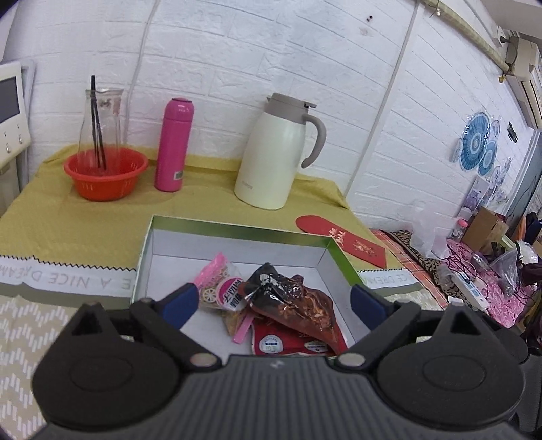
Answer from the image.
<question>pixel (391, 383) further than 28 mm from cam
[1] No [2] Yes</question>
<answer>2</answer>
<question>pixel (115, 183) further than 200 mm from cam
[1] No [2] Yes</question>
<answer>2</answer>
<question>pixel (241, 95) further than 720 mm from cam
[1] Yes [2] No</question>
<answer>2</answer>
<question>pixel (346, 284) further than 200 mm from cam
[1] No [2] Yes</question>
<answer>2</answer>
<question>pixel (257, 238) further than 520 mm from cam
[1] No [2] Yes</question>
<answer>1</answer>
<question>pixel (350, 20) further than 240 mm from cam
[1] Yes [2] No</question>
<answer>1</answer>
